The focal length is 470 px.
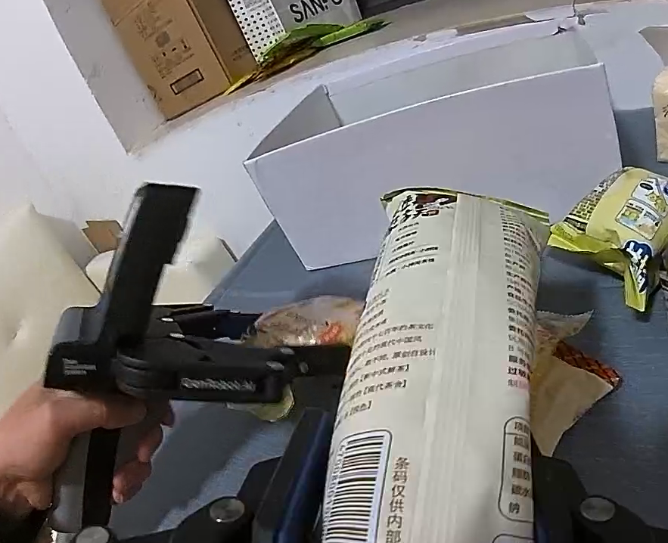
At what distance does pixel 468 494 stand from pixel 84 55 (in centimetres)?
110.0

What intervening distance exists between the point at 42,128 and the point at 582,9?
4.166 ft

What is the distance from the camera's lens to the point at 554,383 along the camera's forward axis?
0.666ft

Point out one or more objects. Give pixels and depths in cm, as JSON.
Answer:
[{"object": "tall bag", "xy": [446, 384], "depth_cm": 9.4}, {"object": "white box", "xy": [454, 134], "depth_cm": 30.8}]

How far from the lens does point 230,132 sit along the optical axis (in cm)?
77.0

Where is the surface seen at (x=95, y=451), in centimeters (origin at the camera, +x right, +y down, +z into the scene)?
(-13.6, 9.5, 22.1)

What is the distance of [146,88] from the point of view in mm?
974

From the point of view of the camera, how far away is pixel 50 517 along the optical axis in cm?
20.7

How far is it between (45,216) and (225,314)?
1.261m

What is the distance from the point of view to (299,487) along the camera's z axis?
84 mm

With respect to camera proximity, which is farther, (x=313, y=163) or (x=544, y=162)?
(x=313, y=163)

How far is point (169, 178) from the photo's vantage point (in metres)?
0.946

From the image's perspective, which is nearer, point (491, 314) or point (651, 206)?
point (491, 314)

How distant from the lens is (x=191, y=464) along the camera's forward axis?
30.7cm

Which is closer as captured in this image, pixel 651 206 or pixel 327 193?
pixel 651 206

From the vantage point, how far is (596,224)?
0.782ft

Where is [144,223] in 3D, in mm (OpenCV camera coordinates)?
(-93, -24, 212)

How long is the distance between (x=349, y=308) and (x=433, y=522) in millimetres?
222
